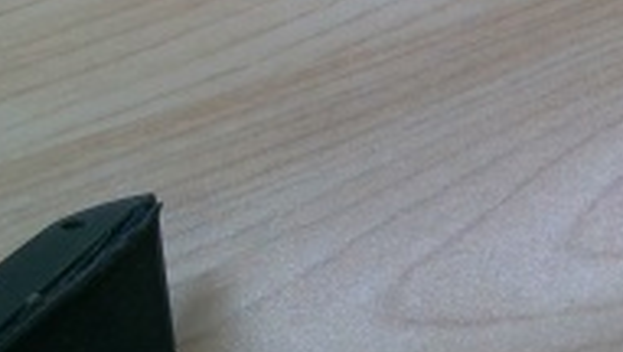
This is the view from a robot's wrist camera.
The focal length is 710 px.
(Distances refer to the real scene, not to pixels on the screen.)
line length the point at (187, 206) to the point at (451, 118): 4 centimetres
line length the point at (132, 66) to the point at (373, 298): 6 centimetres
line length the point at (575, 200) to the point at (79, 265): 7 centimetres
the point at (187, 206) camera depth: 11 centimetres
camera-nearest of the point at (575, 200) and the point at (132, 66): The point at (575, 200)
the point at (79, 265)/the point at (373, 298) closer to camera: The point at (79, 265)
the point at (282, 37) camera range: 12 centimetres
